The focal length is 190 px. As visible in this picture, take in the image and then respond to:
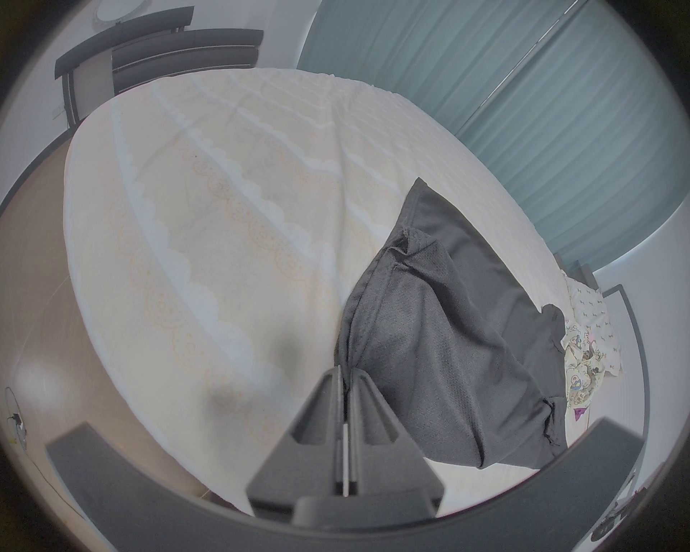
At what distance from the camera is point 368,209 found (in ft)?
0.58

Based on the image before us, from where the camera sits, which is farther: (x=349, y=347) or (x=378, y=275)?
(x=378, y=275)

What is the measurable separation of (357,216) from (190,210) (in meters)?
0.14

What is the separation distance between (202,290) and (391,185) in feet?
0.73

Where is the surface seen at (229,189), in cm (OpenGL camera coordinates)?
(-9.0, 6.9, -12.5)

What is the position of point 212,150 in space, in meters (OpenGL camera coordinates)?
(-0.124, 0.119, -0.133)

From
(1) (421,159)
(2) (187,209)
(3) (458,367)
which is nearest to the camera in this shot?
(2) (187,209)

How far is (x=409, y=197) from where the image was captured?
0.688ft

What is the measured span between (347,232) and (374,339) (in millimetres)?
86

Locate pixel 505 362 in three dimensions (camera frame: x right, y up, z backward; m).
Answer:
(0.183, -0.097, -0.157)

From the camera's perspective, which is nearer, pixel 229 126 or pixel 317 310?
pixel 317 310

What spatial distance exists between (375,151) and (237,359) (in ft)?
0.97

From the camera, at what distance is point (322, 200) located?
0.15 meters

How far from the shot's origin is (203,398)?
0.07 meters

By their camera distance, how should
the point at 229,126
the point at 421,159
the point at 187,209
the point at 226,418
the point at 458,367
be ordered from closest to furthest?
1. the point at 226,418
2. the point at 187,209
3. the point at 458,367
4. the point at 229,126
5. the point at 421,159

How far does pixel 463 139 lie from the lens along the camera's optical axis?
3.323ft

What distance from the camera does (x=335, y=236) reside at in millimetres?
141

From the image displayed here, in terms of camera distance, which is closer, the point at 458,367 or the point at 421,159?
the point at 458,367

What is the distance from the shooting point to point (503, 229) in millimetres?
370

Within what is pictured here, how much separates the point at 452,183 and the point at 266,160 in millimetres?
355

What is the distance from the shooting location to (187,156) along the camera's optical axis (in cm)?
11.9

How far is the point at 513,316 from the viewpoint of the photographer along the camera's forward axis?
0.653ft
